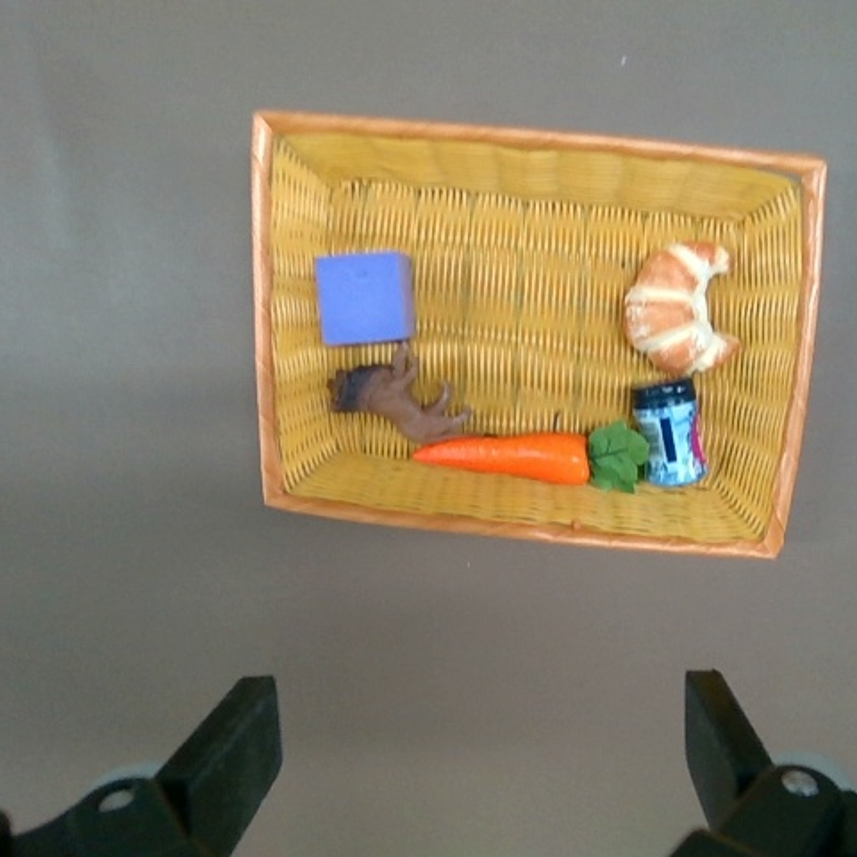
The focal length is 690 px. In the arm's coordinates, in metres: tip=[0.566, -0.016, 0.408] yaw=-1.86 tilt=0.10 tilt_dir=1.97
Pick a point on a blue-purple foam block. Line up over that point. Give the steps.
Blue-purple foam block: pixel (361, 286)
Spot straight below the gripper: (549, 417)
Offset right in the picture ~ -0.130 m
Offset up in the picture ~ 0.104 m
Picture right, in the arm's axes = (cos(yaw), sin(yaw)) = (cos(-1.86), sin(-1.86)) = (-0.285, -0.958)
Picture up, in the arm's axes = (-sin(yaw), cos(yaw)) = (0.958, -0.285)
Move = offset right * picture right + offset up * picture up = -0.130 * (-0.285, -0.958) + 0.104 * (0.958, -0.285) = (0.137, 0.095) m
Goal = tip + move = (0.566, -0.016) + (0.137, 0.095) = (0.703, 0.079) m
Distance to move = sqrt(0.137**2 + 0.095**2) = 0.167 m
Already lined up (within 0.02 m)? 0.167 >= 0.02, so no
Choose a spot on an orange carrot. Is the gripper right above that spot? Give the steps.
Orange carrot: pixel (552, 456)
Spot straight below the gripper: (549, 417)
Offset right in the picture ~ 0.003 m
Offset up in the picture ~ -0.026 m
Picture right, in the arm's axes = (cos(yaw), sin(yaw)) = (cos(-1.86), sin(-1.86)) = (-0.285, -0.958)
Picture up, in the arm's axes = (-sin(yaw), cos(yaw)) = (0.958, -0.285)
Move = offset right * picture right + offset up * picture up = 0.003 * (-0.285, -0.958) + (-0.026) * (0.958, -0.285) = (-0.026, 0.005) m
Goal = tip + move = (0.566, -0.016) + (-0.026, 0.005) = (0.540, -0.011) m
Distance to move = sqrt((-0.026)**2 + 0.005**2) = 0.026 m
Lined up (within 0.02 m)? 0.026 >= 0.02, so no
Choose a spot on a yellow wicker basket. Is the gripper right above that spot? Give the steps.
Yellow wicker basket: pixel (529, 231)
Spot straight below the gripper: (549, 417)
Offset right in the picture ~ -0.014 m
Offset up in the picture ~ 0.146 m
Picture right, in the arm's axes = (cos(yaw), sin(yaw)) = (cos(-1.86), sin(-1.86)) = (-0.285, -0.958)
Picture up, in the arm's axes = (-sin(yaw), cos(yaw)) = (0.958, -0.285)
Move = offset right * picture right + offset up * picture up = -0.014 * (-0.285, -0.958) + 0.146 * (0.958, -0.285) = (0.144, -0.028) m
Goal = tip + move = (0.566, -0.016) + (0.144, -0.028) = (0.710, -0.044) m
Distance to move = sqrt(0.144**2 + (-0.028)**2) = 0.147 m
Lined up (within 0.02 m)? 0.147 >= 0.02, so no
